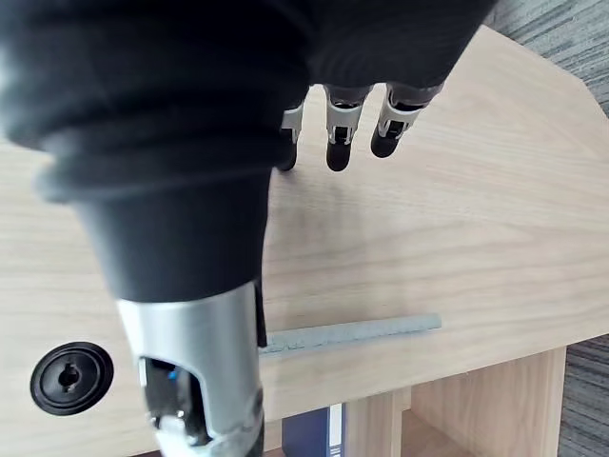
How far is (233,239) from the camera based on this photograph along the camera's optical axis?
0.05 metres

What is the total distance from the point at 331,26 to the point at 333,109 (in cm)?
7.9

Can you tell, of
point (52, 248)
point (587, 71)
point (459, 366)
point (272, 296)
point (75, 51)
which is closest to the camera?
point (75, 51)

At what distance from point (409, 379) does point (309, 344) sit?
0.09m

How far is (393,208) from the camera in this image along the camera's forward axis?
0.23 metres

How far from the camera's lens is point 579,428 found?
0.56 meters

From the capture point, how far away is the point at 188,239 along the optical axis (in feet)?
0.16

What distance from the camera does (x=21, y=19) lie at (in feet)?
0.13

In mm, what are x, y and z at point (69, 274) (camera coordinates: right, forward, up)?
(-95, 119, -14)

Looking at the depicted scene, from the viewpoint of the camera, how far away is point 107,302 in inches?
4.72

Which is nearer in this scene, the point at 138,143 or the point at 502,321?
the point at 138,143

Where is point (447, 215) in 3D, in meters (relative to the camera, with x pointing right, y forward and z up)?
(0.134, 0.252, 0.022)

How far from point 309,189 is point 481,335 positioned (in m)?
0.19

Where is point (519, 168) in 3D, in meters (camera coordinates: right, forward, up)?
(0.243, 0.310, 0.079)

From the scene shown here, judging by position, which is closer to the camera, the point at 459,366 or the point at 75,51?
the point at 75,51

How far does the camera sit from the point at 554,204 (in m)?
0.32

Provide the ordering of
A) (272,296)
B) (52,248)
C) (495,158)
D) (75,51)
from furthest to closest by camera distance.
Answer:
(495,158), (272,296), (52,248), (75,51)

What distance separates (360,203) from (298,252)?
6.5 cm

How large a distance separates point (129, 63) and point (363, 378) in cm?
20.1

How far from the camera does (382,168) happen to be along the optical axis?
0.763 ft

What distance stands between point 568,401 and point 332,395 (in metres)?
0.71

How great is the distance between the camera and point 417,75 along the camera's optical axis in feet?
0.28

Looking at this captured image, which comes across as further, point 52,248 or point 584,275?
point 584,275
